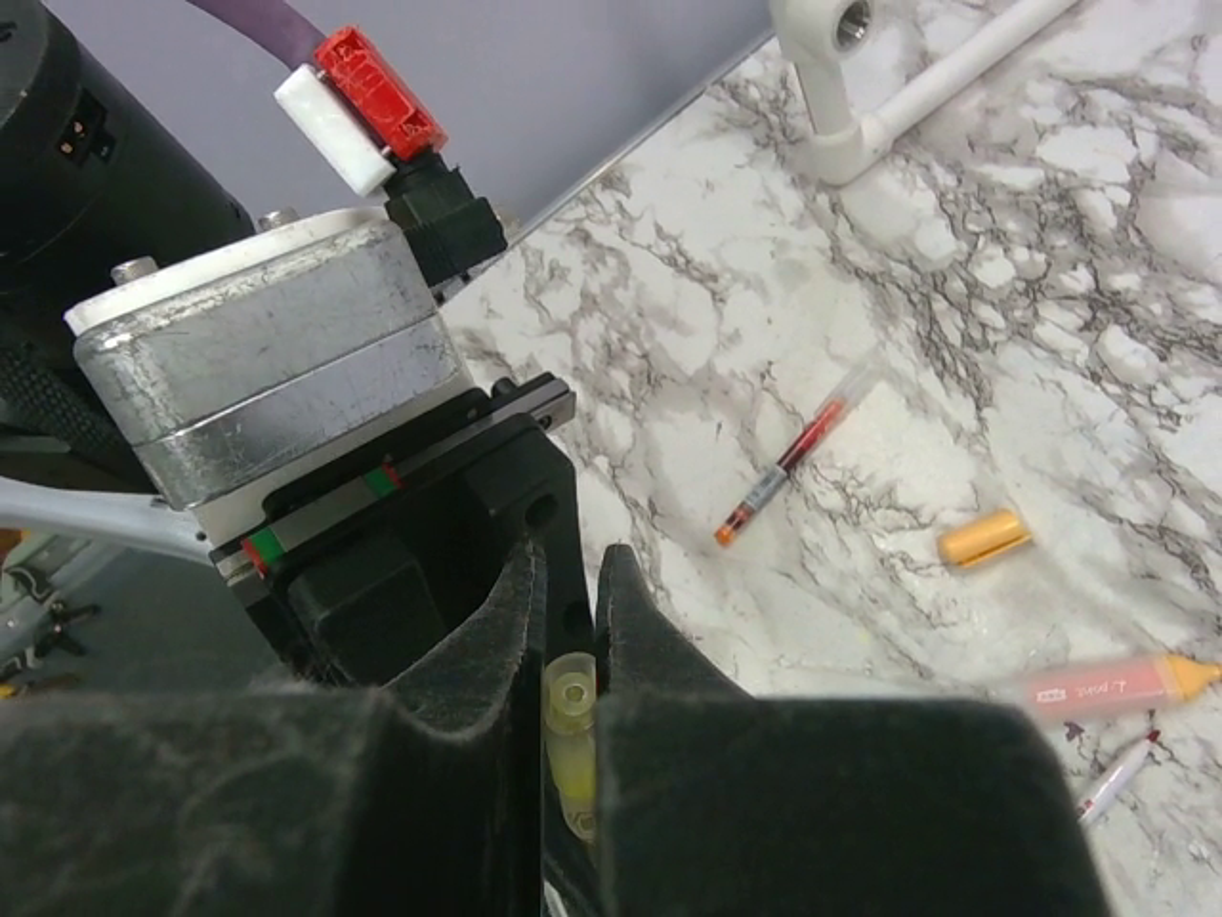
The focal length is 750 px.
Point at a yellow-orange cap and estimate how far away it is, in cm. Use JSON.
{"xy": [990, 535], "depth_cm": 38.4}
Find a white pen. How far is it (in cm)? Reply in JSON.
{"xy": [1131, 763], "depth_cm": 33.7}
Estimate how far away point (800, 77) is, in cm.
44.5
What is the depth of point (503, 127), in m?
0.61
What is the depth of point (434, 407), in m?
0.15
